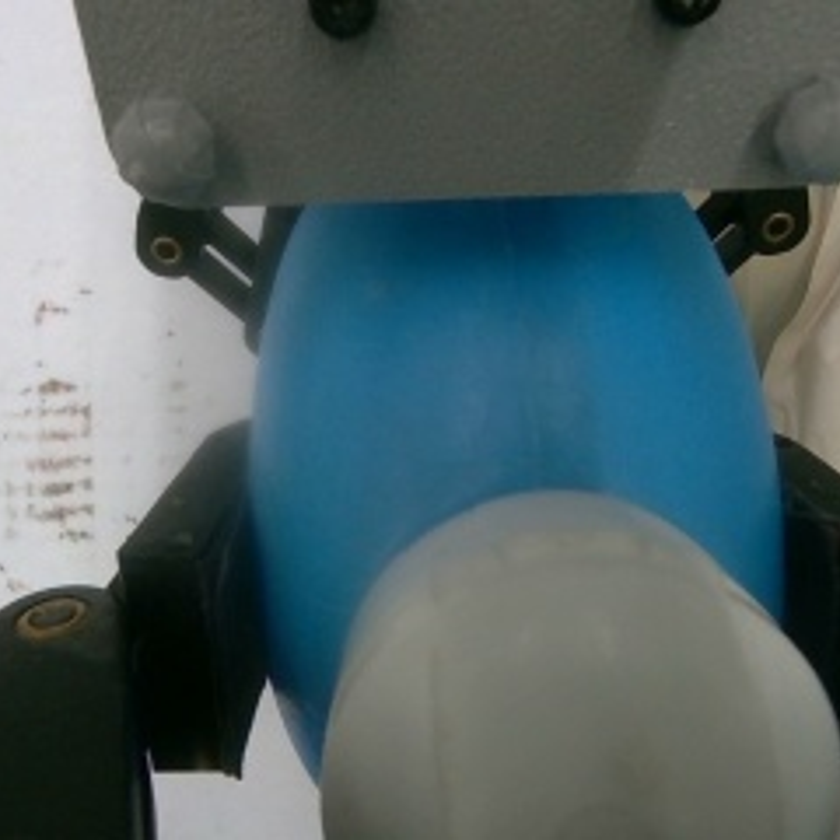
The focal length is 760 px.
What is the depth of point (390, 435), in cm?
7.6
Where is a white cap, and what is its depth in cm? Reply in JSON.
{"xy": [582, 698], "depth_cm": 5.3}
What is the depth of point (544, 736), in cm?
5.2
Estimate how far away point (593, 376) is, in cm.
7.5
